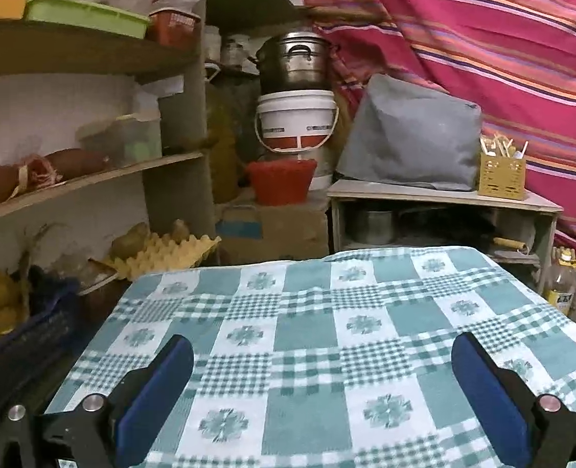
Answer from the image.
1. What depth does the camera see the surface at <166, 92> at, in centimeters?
84.0 cm from the camera.
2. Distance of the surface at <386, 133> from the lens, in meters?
Maybe 0.951 m.
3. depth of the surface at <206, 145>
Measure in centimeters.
It's roughly 85.7 cm from the lens.
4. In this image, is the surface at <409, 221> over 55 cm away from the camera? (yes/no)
yes
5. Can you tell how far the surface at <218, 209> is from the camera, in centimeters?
95.3 cm.
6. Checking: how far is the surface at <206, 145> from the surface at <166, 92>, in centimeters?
It comes to 22.4 cm.
